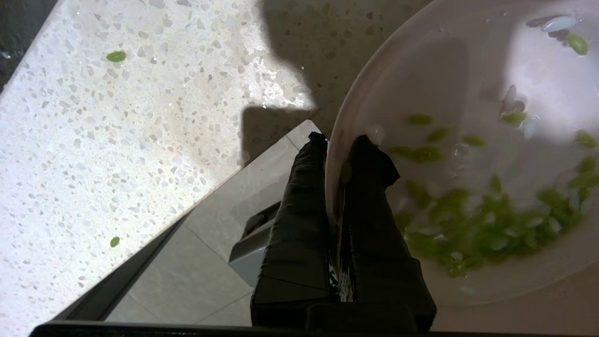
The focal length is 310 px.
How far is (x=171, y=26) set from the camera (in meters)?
0.122

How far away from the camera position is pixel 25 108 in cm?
14.7

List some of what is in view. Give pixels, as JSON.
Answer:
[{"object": "pale pink bowl", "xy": [468, 70]}]
